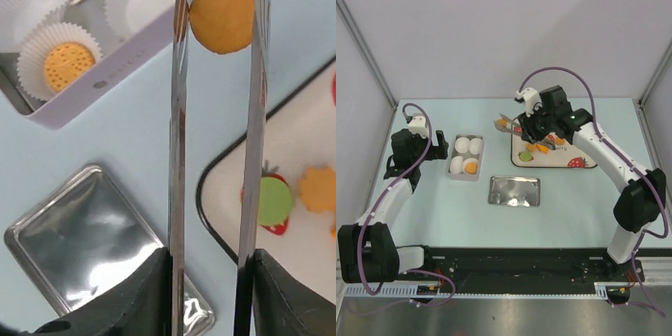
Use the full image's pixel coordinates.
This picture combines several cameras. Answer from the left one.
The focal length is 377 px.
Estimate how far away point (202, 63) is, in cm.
35.6
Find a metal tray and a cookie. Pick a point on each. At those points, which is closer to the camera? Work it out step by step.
Metal tray: at (89, 237), depth ≈ 35.9 cm
Cookie: at (222, 14), depth ≈ 18.3 cm
Compare the depths: 18.3 < 35.9
Answer: cookie
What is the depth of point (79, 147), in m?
0.361
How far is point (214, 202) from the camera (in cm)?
35.1
